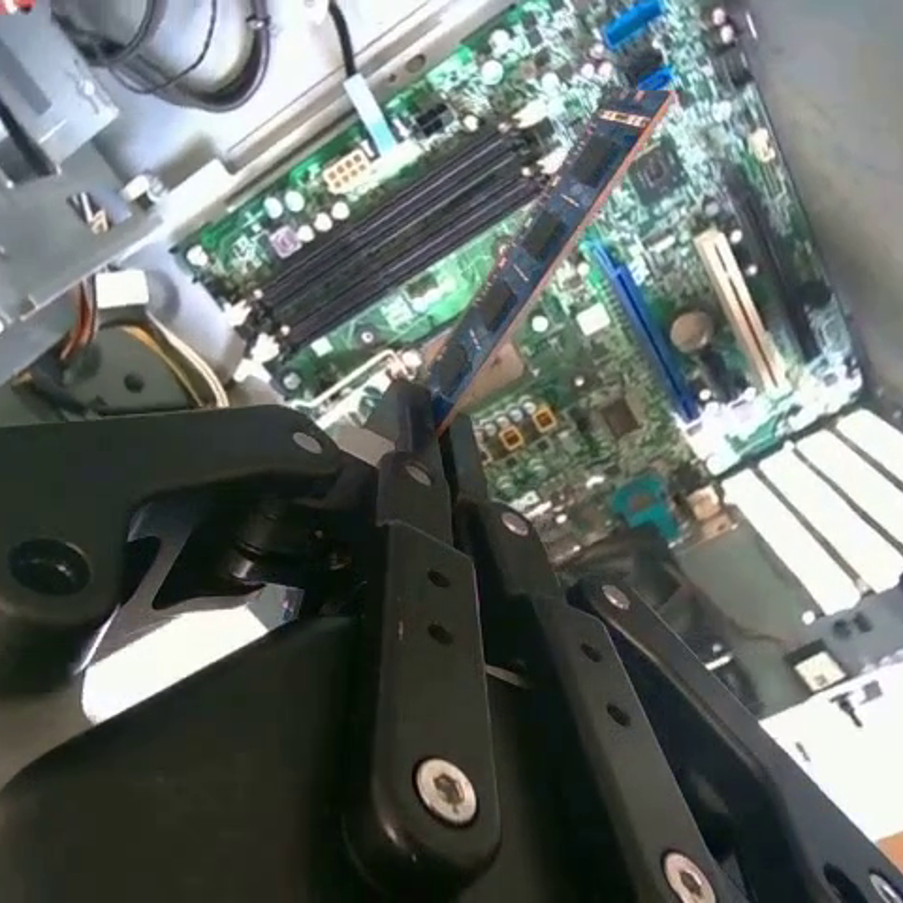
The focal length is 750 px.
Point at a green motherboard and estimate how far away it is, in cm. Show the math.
Position in the image: (687, 343)
Opposite edges: (417, 82), (703, 484)
Apparent size = sqrt((703 - 417)^2 + (484 - 82)^2) = 493 px
Real size: about 23.6 cm
Depth = focal length * real size / apparent size = 750 * 23.6 / 493 = 35.9 cm
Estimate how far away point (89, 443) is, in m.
0.086
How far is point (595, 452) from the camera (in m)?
0.385
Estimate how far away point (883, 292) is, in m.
0.307
